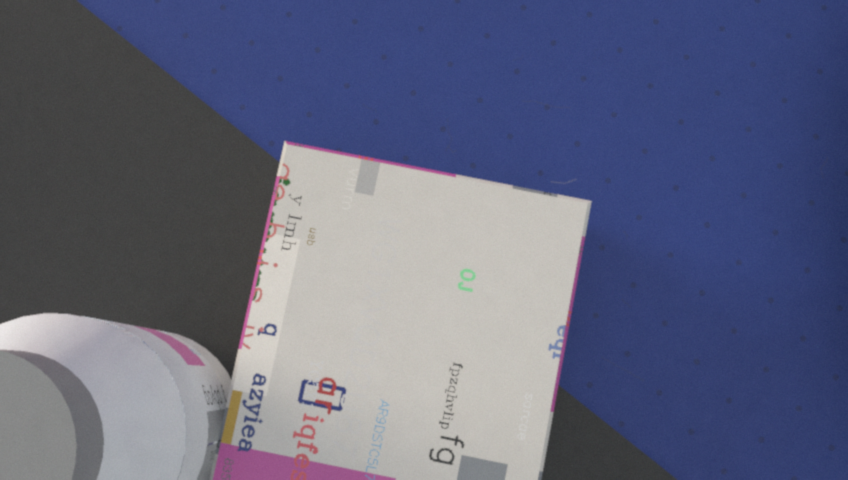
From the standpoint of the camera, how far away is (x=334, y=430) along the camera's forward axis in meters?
0.217

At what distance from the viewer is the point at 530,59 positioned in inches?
10.16

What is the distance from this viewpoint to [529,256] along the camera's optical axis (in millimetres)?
222

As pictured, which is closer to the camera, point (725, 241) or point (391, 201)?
point (391, 201)

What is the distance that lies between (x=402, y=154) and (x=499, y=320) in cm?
5.6

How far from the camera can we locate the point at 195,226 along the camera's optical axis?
0.252 metres

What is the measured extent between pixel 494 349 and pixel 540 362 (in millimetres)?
10

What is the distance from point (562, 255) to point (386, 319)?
40 mm

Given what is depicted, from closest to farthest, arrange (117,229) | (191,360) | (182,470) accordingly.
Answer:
(182,470)
(191,360)
(117,229)

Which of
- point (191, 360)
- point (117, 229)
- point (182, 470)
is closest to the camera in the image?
point (182, 470)

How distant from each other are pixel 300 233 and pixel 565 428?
0.259 feet

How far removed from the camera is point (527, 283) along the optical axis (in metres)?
0.222

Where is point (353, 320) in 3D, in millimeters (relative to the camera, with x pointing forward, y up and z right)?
(221, -17, -15)

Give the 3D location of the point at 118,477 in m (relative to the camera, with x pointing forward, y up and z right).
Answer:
(0.168, -0.038, -0.049)

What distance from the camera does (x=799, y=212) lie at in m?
0.253

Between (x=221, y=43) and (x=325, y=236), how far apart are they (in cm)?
6.7

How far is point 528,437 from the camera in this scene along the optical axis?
8.55 inches

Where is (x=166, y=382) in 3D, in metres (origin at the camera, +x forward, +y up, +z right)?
(0.184, -0.025, -0.046)

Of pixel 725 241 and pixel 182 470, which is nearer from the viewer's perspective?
pixel 182 470

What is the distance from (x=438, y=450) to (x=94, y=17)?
13.8 cm

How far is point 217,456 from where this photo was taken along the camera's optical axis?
8.54 inches

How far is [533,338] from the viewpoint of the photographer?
22.0cm
